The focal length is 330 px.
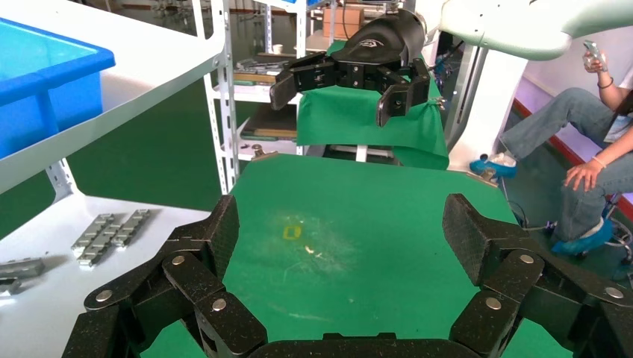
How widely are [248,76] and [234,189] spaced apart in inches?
37.76

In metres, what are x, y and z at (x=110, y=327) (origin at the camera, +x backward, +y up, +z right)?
(-0.082, -0.037, -0.052)

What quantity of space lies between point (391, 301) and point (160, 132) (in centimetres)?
230.8

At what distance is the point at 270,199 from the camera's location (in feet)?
2.151

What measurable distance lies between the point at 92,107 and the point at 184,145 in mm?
2027

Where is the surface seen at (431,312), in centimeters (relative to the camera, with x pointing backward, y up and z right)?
(-46.7, -18.7, 16.5)

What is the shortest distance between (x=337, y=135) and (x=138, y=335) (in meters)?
1.209

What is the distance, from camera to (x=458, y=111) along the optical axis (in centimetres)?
157.4

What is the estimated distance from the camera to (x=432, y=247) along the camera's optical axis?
0.573 metres

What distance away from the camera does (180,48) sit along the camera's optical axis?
1.805ft

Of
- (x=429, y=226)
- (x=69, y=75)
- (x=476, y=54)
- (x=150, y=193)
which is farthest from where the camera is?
(x=150, y=193)

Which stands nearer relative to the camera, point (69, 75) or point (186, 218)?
point (69, 75)

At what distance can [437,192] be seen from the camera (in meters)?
0.716

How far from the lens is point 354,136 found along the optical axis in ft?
4.183

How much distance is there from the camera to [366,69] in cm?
33.3

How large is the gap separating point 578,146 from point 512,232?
2.705 meters

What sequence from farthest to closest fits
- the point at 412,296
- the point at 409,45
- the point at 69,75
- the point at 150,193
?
1. the point at 150,193
2. the point at 412,296
3. the point at 409,45
4. the point at 69,75

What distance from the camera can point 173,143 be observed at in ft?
7.286

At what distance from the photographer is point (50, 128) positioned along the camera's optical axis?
274 mm

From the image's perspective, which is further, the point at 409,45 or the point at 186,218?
the point at 186,218

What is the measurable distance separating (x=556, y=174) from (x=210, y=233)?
268.7 centimetres

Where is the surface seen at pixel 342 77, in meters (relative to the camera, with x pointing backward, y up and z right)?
(-0.352, 0.115, 0.028)

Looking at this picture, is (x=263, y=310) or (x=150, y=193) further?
(x=150, y=193)
